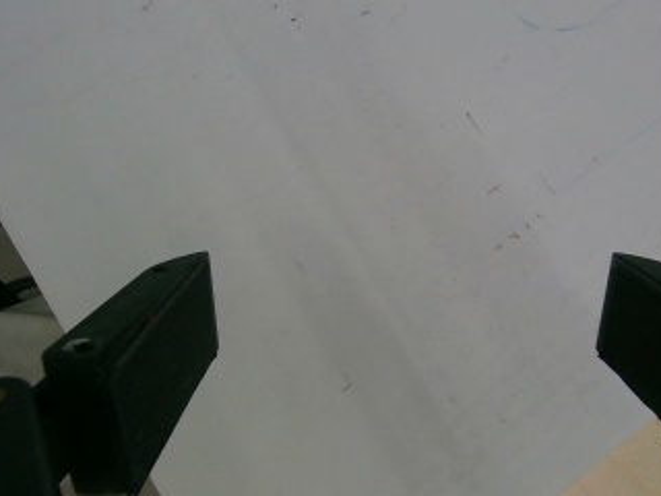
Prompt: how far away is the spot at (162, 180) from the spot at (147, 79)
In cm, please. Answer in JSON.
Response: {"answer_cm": 5.9}

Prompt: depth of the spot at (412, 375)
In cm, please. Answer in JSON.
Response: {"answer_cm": 22.3}

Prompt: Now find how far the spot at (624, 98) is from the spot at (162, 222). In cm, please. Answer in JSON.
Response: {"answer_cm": 26.8}

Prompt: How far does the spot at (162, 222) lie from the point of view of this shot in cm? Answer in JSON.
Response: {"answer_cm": 23.9}

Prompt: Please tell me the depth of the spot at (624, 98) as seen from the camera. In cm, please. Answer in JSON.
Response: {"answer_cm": 24.7}

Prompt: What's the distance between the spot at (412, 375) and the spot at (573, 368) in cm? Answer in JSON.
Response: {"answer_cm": 8.4}

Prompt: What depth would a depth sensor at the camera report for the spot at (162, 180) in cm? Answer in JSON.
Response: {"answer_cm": 24.3}

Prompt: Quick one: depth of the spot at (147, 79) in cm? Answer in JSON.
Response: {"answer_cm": 25.3}

